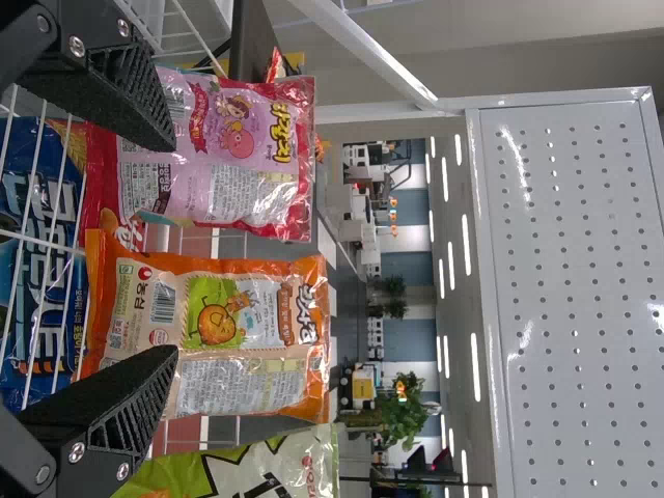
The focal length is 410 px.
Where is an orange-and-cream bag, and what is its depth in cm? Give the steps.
Position in the image: (227, 322)
Endpoints: (88, 322), (328, 330)
Apparent span = sqrt((328 - 88)^2 + (330 - 322)^2) = 240 px
True span ≈ 21.4 cm
Depth = focal length * true span / apparent span = 410 * 21.4 / 240 = 36.6 cm
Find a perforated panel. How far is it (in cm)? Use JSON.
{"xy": [581, 291], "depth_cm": 38.1}
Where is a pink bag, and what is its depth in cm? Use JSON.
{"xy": [223, 149], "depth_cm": 36.6}
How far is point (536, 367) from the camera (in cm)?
37.4
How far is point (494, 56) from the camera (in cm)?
187.6
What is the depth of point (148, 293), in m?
0.328
